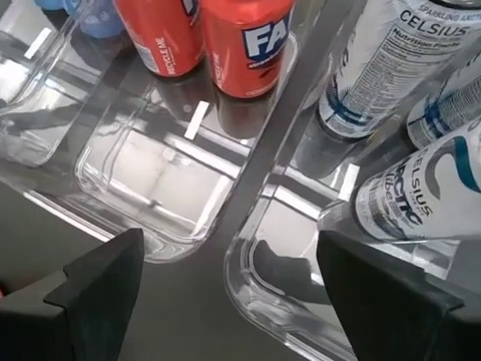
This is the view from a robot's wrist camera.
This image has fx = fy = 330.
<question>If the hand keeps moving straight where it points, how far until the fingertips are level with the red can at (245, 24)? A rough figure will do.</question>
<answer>Around 128 mm</answer>
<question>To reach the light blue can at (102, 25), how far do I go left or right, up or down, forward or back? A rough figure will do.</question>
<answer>Left: 105 mm / up: 88 mm / forward: 250 mm</answer>
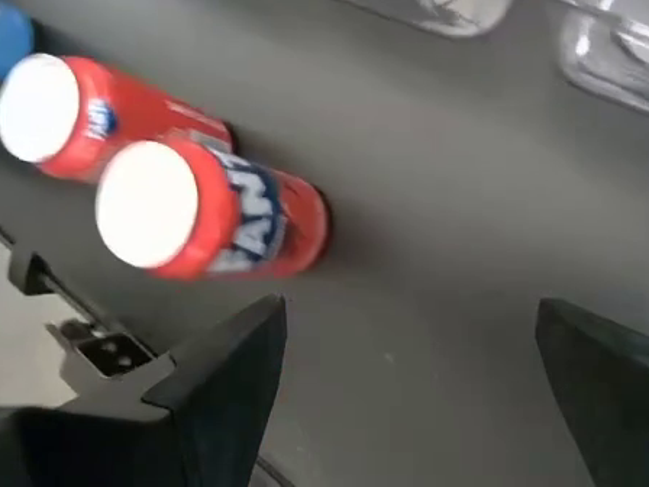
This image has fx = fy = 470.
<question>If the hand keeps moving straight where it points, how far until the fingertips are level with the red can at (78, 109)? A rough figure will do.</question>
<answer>Around 141 mm</answer>
